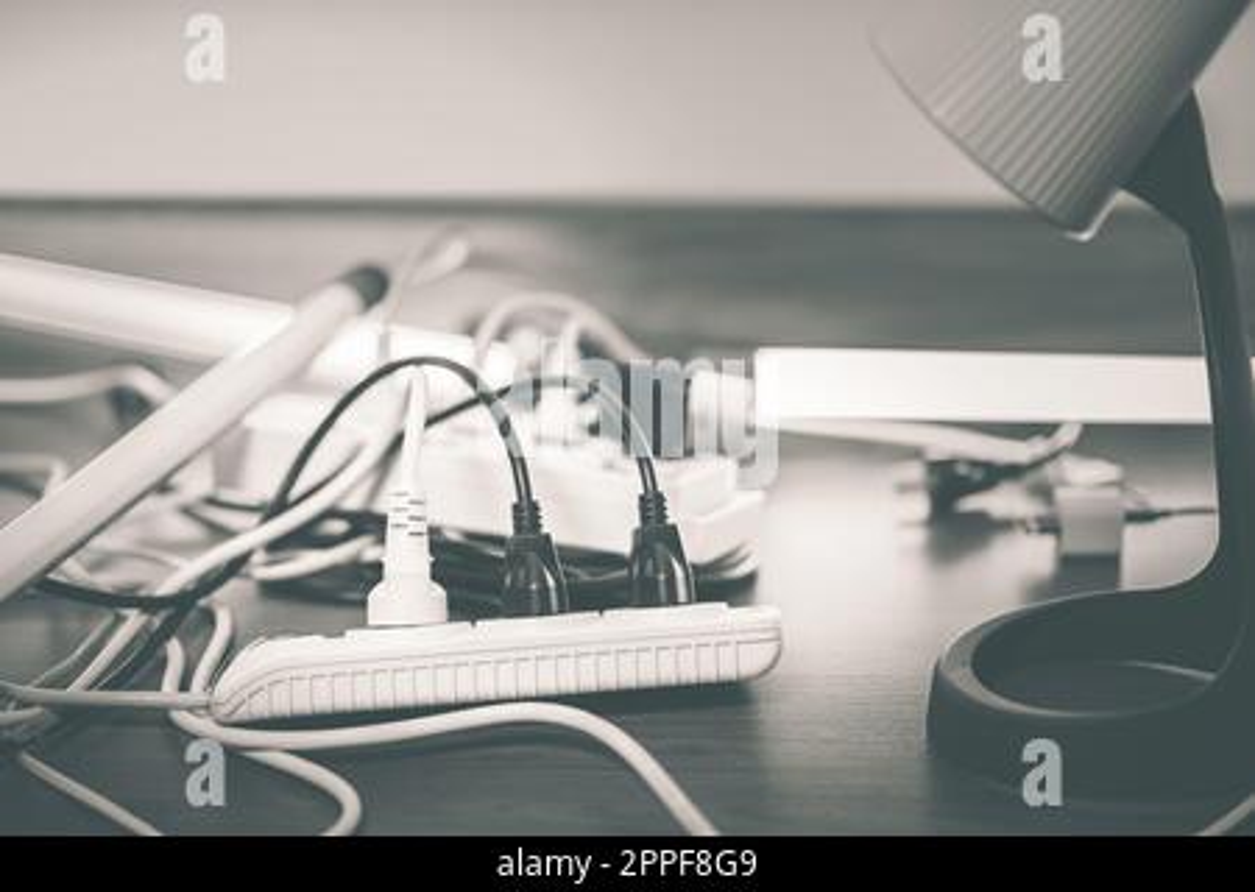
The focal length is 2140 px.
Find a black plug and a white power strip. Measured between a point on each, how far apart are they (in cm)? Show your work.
Black plug: at (659, 558), depth ≈ 97.3 cm
White power strip: at (497, 659), depth ≈ 90.4 cm
Offset across the image ≈ 7.9 cm
Depth offset = 97.3 - 90.4 = 6.9 cm
Total distance = √(offset across the image² + depth offset²) = √(7.9² + 6.9²) = 10.5 cm
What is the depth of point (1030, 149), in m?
0.87
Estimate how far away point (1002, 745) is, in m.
0.86
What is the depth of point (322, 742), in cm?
87.4
